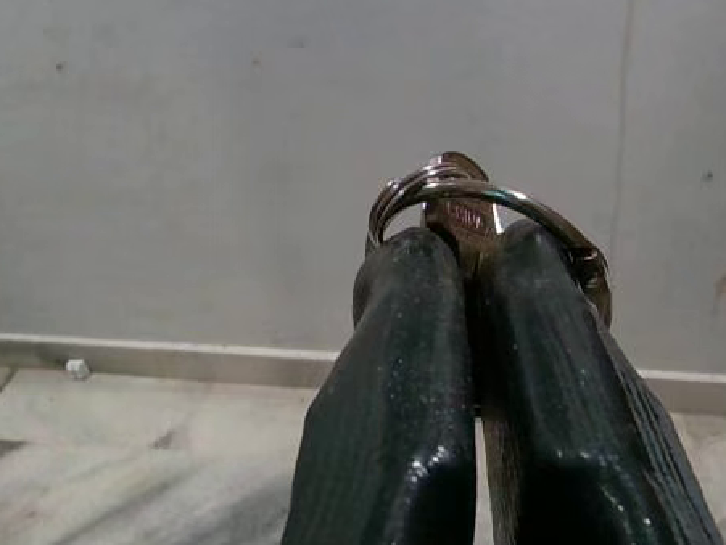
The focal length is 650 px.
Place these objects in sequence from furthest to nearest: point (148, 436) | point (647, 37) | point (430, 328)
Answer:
point (148, 436) → point (647, 37) → point (430, 328)

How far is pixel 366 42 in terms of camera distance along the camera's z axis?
884mm

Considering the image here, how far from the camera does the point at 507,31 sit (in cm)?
84.5

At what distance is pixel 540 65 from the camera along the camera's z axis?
85.9 centimetres

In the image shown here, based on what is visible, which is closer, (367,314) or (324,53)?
(367,314)

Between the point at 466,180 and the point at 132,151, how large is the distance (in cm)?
104.0

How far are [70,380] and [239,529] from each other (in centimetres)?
51.9

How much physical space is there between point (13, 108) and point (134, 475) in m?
0.64

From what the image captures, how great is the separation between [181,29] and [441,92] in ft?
1.25

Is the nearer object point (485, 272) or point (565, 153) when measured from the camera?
point (485, 272)

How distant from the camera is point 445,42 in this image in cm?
86.7

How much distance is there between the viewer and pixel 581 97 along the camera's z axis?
0.87 m

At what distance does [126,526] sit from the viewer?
1081 millimetres

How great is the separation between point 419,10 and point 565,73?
0.713 ft

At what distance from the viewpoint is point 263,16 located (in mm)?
888

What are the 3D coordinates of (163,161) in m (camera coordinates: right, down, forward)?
(-0.317, -0.177, 1.050)

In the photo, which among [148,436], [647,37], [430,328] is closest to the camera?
[430,328]

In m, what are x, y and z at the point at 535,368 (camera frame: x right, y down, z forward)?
(0.017, 0.009, 0.064)

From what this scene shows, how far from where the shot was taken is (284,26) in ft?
2.92

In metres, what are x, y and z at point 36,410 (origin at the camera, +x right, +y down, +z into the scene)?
(-0.614, 0.259, 1.289)

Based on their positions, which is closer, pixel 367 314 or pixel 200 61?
pixel 367 314

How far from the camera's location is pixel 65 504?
1120 millimetres

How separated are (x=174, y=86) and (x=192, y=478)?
0.65m
